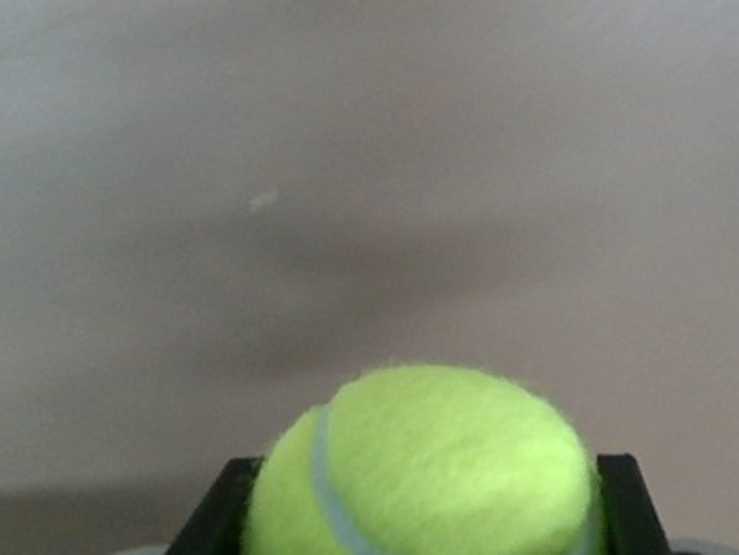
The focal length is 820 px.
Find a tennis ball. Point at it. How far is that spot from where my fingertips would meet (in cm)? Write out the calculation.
Where the fingertips would meet: pixel (431, 488), depth ~ 16.4 cm
Tennis ball: pixel (422, 545), depth ~ 12.3 cm
Ahead = object depth - fingertip depth = 12.3 - 16.4 = -4.1 cm
Right of the fingertips ~ 0.1 cm
Down from the fingertips ~ -0.6 cm
Total distance = sqrt(ahead**2 + right**2 + down**2) = sqrt((-4.1)**2 + 0.1**2 + (-0.6)**2) = 4.1 cm
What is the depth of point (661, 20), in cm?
30.3
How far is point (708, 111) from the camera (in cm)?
31.2
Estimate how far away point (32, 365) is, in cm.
34.9
